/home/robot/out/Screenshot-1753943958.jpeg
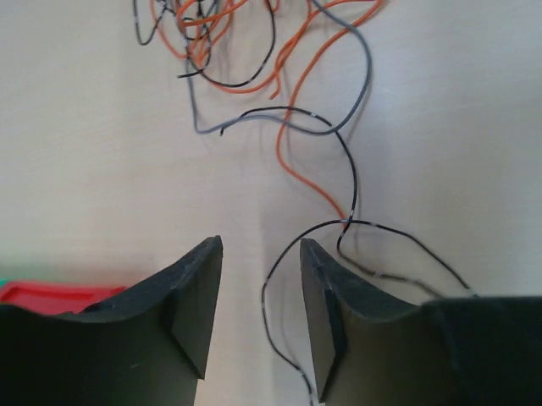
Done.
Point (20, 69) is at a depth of 29.7 centimetres.
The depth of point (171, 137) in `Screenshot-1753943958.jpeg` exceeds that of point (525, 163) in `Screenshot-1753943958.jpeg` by 8.3 centimetres.
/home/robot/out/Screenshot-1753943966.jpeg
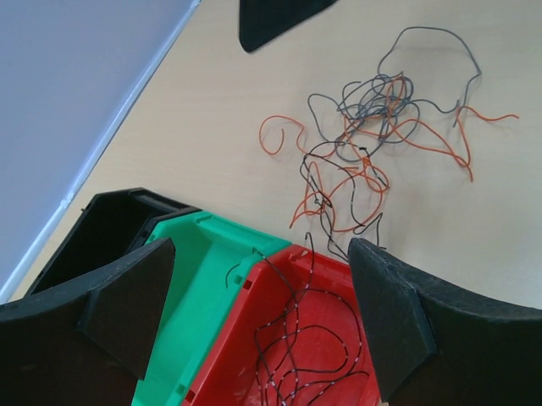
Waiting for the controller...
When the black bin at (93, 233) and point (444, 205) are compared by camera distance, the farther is the black bin at (93, 233).
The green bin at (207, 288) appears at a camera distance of 36.1 centimetres.
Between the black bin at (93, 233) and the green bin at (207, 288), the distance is 15.8 centimetres.
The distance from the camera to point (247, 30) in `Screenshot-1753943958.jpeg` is 19.2 centimetres.
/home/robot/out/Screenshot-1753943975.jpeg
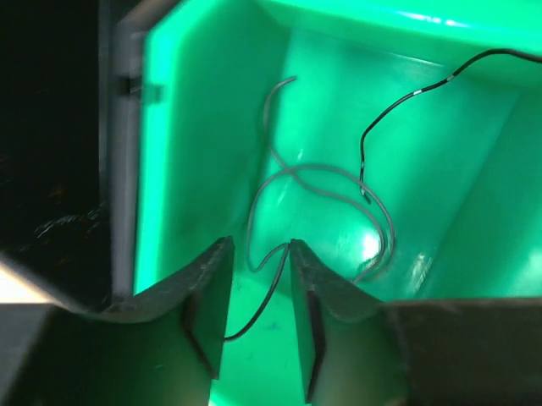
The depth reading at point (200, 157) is 12.7 centimetres.
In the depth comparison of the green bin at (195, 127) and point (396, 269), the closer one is the green bin at (195, 127).
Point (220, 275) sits 11.9 centimetres from the camera.
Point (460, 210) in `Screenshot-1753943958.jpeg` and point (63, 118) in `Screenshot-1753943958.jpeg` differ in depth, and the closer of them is point (460, 210) in `Screenshot-1753943958.jpeg`.
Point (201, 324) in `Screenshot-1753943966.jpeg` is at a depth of 34.3 centimetres.
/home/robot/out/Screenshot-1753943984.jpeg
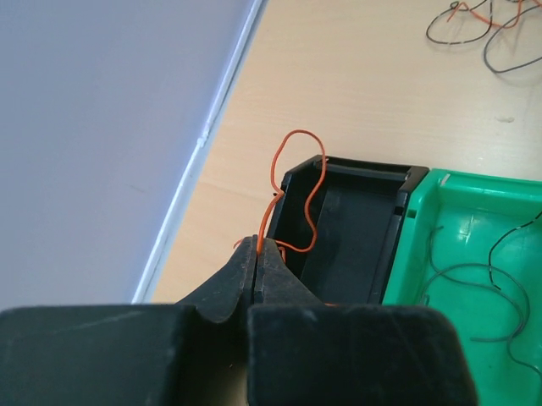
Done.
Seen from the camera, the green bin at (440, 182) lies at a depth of 28.6 centimetres.
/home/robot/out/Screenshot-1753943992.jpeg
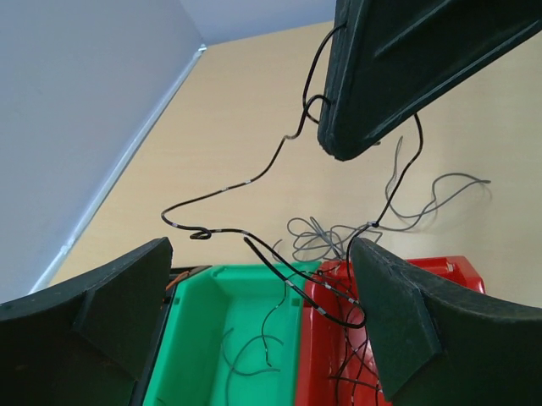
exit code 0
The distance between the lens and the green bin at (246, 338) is 32.5 centimetres.
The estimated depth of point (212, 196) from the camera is 46.7 centimetres.
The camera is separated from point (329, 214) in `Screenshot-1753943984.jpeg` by 37.3 centimetres.
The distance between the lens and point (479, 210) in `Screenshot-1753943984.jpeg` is 29.9 centimetres.
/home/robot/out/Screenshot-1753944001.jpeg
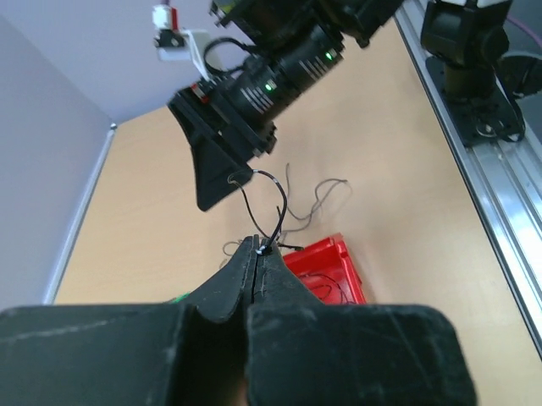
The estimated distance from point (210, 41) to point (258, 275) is 29.3 centimetres.
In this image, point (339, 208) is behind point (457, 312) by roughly 12.4 centimetres.
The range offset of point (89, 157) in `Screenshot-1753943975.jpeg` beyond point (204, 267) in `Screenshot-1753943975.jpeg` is 9.3 centimetres.
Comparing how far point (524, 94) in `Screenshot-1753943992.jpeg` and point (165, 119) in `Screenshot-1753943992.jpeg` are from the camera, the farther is point (165, 119) in `Screenshot-1753943992.jpeg`.
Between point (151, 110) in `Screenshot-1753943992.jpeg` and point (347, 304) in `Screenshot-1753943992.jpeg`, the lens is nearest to point (347, 304) in `Screenshot-1753943992.jpeg`.
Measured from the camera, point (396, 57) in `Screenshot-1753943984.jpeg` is 38.6 centimetres away.
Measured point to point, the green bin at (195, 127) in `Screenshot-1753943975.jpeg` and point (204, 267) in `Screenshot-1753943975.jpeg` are 4.9 centimetres apart.
